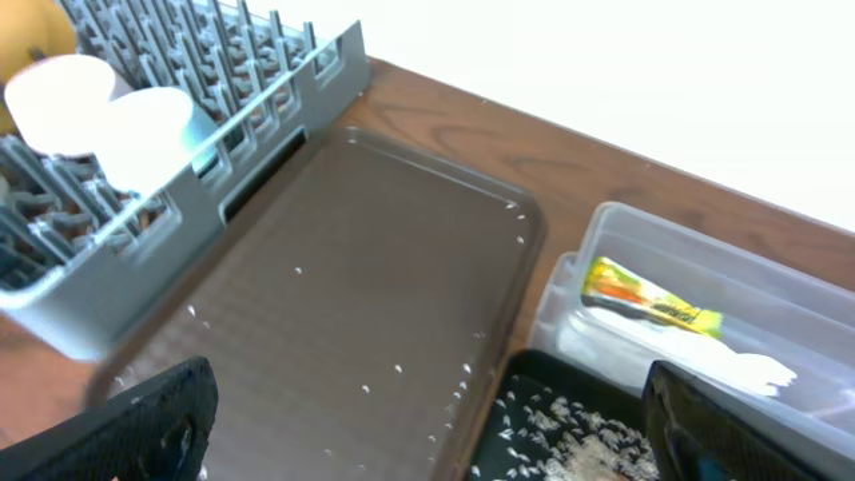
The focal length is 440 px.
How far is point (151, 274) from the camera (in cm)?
38.8
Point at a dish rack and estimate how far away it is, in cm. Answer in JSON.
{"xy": [99, 245], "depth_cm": 33.2}
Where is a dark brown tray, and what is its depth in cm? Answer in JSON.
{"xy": [408, 235], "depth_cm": 47.1}
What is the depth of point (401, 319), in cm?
41.4
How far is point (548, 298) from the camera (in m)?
0.433
